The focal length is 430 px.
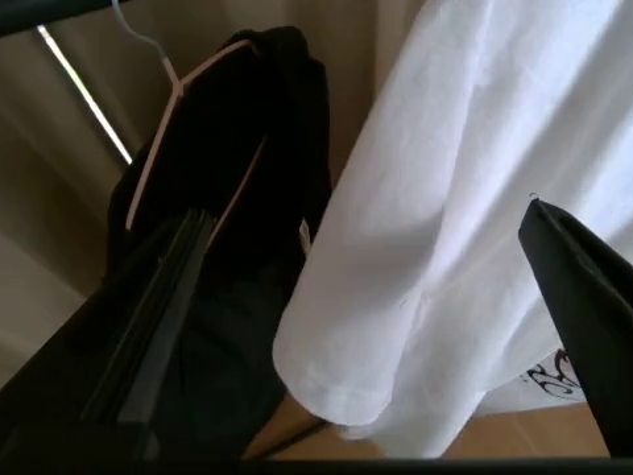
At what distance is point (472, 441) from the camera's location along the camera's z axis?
3.646 feet

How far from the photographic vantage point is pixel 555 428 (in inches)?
44.32

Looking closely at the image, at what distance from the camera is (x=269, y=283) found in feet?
1.398

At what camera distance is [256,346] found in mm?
423

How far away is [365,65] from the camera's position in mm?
692

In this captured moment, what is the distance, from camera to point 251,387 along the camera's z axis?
43.2 cm
